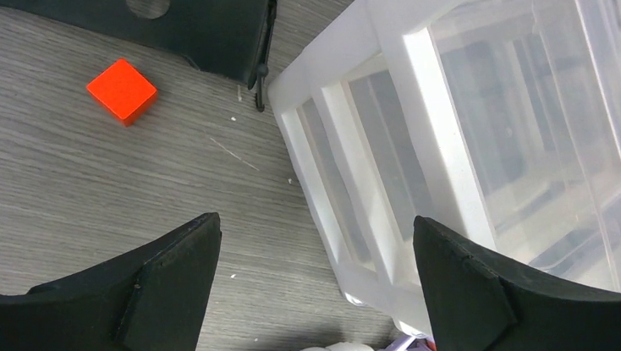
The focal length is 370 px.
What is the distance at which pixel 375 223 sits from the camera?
0.598ft

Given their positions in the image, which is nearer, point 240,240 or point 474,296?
point 474,296

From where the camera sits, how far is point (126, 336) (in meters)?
0.079

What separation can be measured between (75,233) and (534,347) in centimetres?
22.1

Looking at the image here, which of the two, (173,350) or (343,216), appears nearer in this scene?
(173,350)

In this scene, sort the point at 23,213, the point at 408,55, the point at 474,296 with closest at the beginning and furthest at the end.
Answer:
the point at 474,296 → the point at 408,55 → the point at 23,213

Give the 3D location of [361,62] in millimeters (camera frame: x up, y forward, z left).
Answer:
(48, 156, -22)

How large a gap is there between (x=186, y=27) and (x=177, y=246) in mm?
171

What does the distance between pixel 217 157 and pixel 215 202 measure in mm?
29

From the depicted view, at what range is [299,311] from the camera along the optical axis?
25.0 centimetres

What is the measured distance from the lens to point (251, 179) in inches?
9.55

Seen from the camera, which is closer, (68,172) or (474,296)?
(474,296)

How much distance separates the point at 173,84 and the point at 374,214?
146 mm

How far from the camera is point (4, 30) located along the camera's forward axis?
0.648 feet

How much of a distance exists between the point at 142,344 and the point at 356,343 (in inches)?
7.28

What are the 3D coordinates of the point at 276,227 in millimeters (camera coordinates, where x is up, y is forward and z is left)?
(-35, 247, 23)

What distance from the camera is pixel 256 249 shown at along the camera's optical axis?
9.50 inches

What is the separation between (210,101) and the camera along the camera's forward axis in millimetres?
235

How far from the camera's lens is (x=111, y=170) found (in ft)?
0.697

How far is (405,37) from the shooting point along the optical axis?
0.127 meters

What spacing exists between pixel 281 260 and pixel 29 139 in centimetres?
15.9

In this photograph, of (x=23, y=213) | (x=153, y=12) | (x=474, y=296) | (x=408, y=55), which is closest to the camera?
(x=474, y=296)

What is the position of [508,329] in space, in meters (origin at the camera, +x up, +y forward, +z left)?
(-0.031, 0.072, -0.041)
